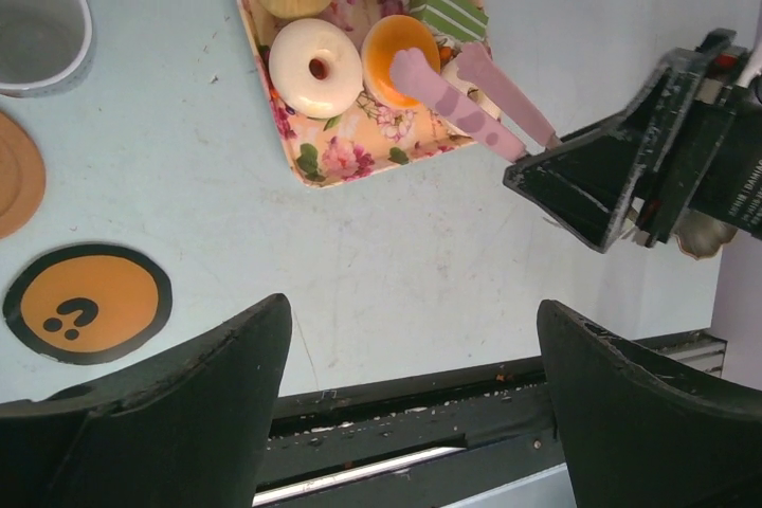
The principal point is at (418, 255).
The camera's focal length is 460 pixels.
Prompt: from the fingertips to the orange sweet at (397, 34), what's the x, y, z offset in centimetres? axes are x right, y down, z forward.
Response: (-1.4, -18.8, 20.0)

